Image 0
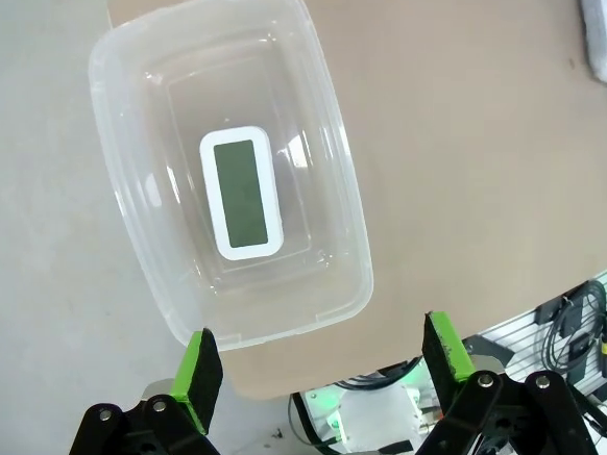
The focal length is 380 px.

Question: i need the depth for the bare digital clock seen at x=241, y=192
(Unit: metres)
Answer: About 0.378 m.

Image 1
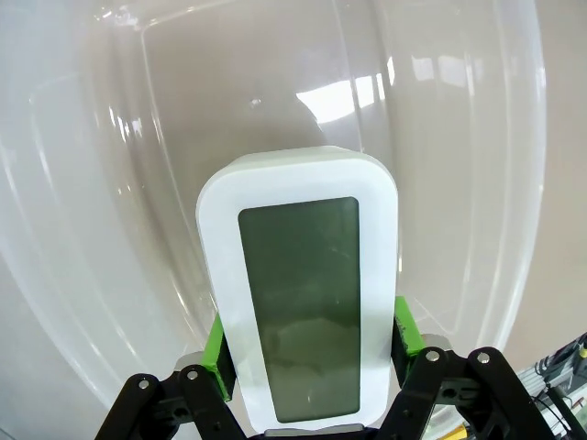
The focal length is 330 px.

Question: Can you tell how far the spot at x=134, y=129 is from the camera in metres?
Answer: The camera is 0.175 m from the spot at x=134, y=129.

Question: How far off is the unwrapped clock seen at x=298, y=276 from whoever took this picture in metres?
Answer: Maybe 0.110 m.

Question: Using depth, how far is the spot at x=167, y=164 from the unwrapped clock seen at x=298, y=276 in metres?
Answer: Roughly 0.124 m.

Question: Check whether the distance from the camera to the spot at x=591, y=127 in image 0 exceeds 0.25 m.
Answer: Yep.

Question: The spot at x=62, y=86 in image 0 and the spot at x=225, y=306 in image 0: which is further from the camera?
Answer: The spot at x=62, y=86 in image 0 is the more distant one.

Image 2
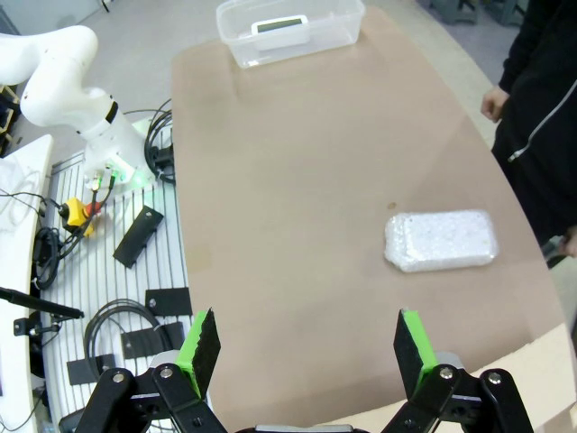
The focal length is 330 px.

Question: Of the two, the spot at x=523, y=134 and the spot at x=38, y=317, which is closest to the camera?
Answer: It's the spot at x=523, y=134.

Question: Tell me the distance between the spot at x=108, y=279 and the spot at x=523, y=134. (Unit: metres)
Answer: I'd say 0.975 m.

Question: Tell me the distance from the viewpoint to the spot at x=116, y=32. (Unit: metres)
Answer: Maybe 2.573 m.

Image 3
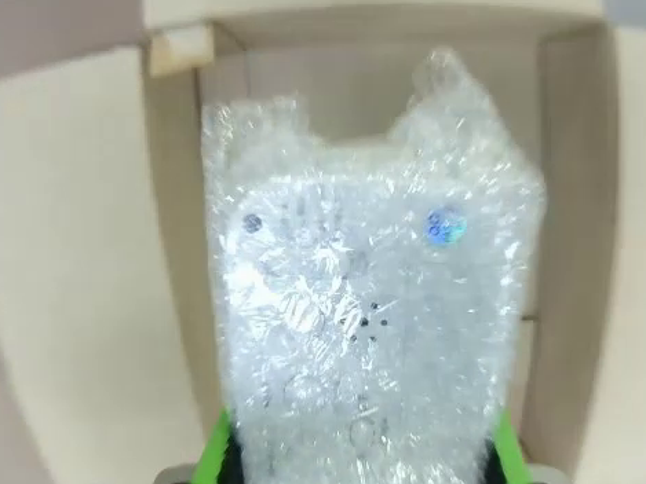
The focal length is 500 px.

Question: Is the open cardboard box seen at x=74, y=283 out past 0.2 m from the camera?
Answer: Yep.

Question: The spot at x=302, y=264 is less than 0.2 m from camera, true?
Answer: Yep.

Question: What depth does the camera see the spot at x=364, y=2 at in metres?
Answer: Roughly 0.221 m from the viewpoint.

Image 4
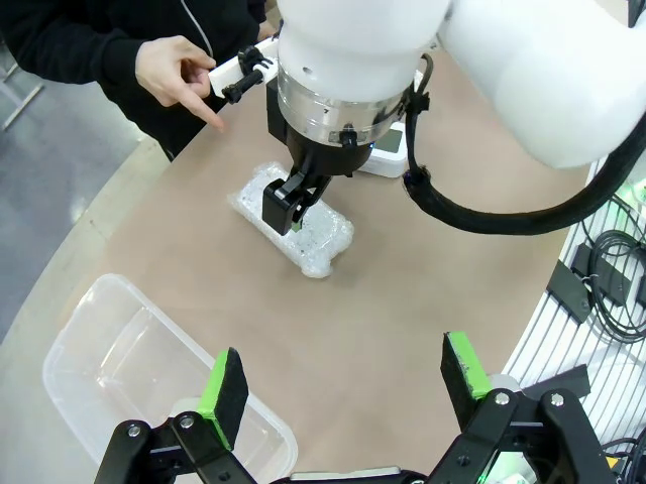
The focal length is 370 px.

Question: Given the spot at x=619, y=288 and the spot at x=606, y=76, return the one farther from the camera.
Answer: The spot at x=619, y=288.

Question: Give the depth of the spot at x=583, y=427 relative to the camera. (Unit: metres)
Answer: That's 0.071 m.

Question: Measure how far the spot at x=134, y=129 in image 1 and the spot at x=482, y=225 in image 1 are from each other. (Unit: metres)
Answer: They're about 0.257 m apart.

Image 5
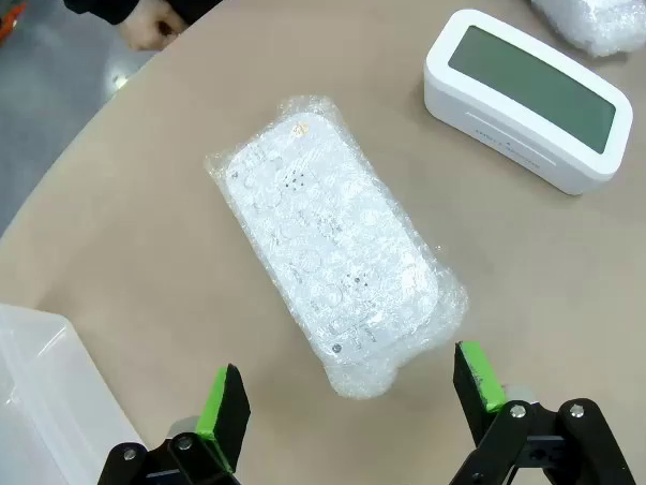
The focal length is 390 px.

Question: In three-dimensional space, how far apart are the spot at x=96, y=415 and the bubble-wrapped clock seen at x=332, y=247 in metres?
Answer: Best guess: 0.207 m.

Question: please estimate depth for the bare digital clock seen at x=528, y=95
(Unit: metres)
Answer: Estimated at 0.196 m.

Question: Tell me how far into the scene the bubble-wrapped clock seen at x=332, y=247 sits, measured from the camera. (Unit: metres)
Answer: 0.198 m from the camera.

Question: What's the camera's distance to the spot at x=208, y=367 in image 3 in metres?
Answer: I'd say 0.317 m.

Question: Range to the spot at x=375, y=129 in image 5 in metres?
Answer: 0.257 m, roughly.

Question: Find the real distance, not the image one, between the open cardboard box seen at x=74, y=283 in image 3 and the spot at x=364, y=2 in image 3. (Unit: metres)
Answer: 0.211 m

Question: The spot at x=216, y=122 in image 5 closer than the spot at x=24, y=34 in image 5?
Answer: Yep.

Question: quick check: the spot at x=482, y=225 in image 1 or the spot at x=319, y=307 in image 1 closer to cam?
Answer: The spot at x=319, y=307 in image 1 sits closer.

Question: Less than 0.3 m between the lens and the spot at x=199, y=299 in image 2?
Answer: Nope.

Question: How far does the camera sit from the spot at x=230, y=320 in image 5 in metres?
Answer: The depth is 0.259 m.

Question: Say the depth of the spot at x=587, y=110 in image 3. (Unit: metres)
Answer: Depth: 0.269 m.

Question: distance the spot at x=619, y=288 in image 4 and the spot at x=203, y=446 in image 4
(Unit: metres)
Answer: The distance is about 0.786 m.

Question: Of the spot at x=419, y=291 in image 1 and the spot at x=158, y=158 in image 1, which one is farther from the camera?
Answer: The spot at x=419, y=291 in image 1, I'd say.

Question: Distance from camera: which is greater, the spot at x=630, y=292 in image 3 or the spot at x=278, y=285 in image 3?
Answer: The farther one is the spot at x=630, y=292 in image 3.

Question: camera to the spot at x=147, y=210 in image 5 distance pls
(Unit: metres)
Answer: Estimated at 0.284 m.

